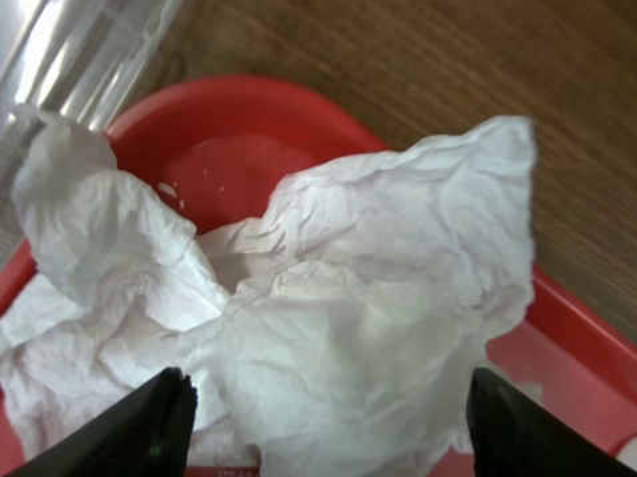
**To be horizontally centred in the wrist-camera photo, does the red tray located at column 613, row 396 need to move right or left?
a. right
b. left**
b.

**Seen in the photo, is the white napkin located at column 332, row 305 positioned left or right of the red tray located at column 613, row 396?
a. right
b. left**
b.

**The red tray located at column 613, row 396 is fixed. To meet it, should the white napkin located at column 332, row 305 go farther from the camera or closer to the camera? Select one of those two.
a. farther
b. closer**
a.

